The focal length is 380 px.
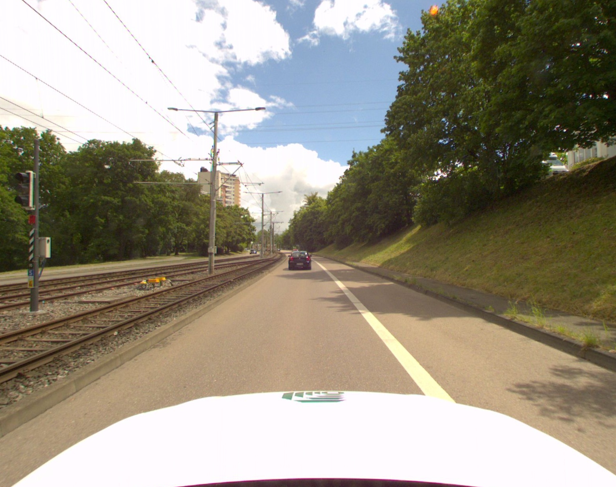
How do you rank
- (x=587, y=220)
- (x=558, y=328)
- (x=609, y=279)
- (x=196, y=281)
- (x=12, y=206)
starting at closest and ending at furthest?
(x=558, y=328), (x=609, y=279), (x=587, y=220), (x=196, y=281), (x=12, y=206)

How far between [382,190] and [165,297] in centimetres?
3459

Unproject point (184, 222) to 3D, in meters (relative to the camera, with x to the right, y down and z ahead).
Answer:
(-25.25, -4.30, 78.68)

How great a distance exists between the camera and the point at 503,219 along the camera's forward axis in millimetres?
19794

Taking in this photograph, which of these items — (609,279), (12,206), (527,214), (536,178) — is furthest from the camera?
(12,206)

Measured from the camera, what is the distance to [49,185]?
5683cm

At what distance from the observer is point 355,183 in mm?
55463

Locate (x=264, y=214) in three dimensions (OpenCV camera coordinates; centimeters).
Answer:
(-712, -466, 6304)

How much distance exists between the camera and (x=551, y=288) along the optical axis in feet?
29.2

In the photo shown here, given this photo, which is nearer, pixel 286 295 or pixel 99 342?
pixel 99 342

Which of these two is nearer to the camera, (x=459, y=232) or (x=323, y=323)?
(x=323, y=323)

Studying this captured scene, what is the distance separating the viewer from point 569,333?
224 inches

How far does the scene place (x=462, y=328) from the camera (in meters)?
7.12

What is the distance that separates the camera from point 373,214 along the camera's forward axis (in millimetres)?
48595

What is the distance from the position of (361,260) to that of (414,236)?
5.74m

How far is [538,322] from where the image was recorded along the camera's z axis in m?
6.52

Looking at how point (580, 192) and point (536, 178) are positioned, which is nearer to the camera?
point (580, 192)

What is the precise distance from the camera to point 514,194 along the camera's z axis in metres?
24.1

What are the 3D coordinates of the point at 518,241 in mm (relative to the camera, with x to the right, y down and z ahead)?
(7701, -74, 13902)

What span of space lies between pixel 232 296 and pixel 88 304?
13.4 ft

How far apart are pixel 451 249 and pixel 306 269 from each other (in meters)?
12.0

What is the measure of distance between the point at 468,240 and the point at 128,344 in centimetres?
1750

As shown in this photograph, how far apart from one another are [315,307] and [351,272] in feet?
49.3
